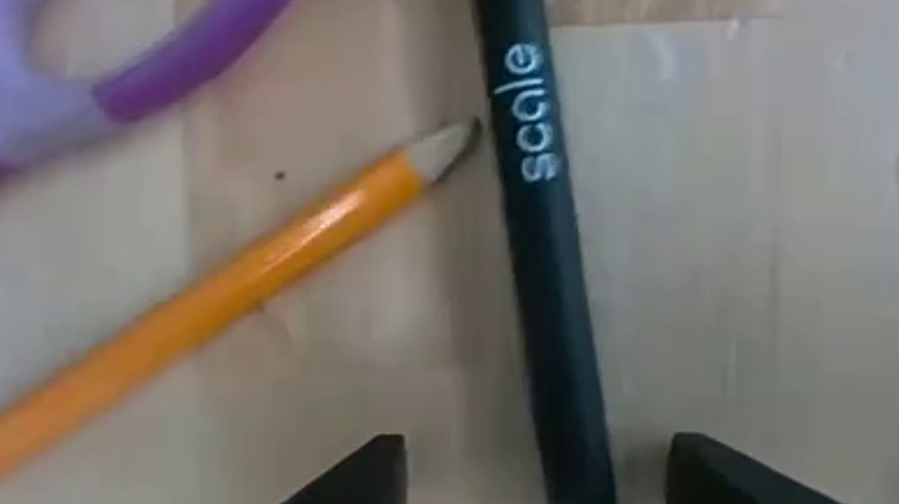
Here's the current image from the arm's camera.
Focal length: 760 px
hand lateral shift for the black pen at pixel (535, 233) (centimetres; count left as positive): 0.4
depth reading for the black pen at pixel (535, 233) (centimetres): 9.5
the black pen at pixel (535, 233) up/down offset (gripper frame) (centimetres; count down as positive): -3.6
